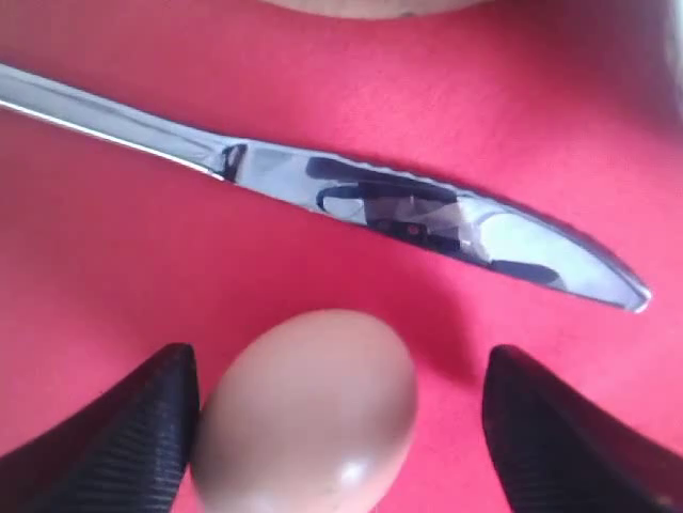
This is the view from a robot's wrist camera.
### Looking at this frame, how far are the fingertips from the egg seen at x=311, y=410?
2.0 cm

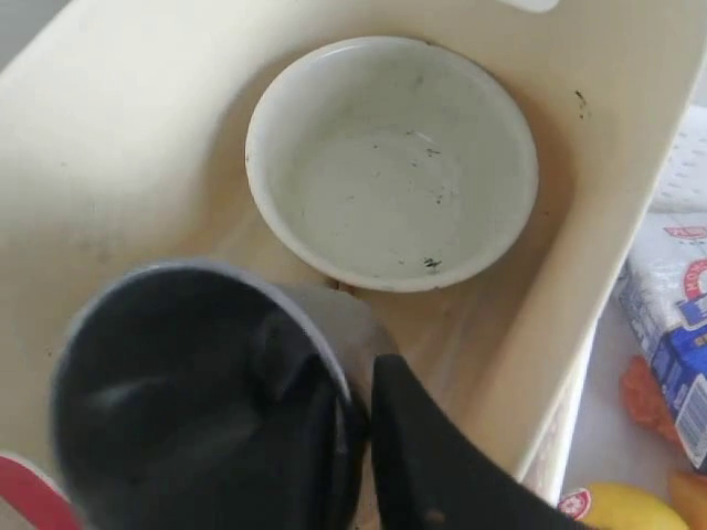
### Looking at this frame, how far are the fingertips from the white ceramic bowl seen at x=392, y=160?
18.9 cm

